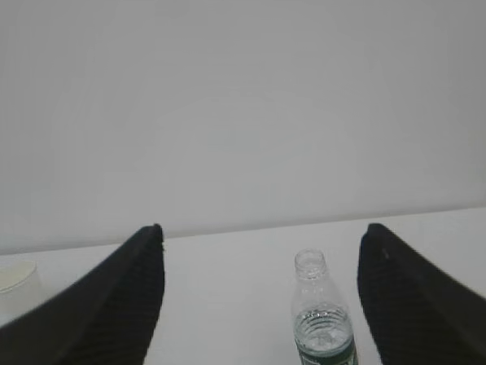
(1) Estimate the gripper-frame move that brings the fingertips to the bottle. Answer in centimetres. Round it.
Solution: right 7cm; down 24cm; forward 18cm
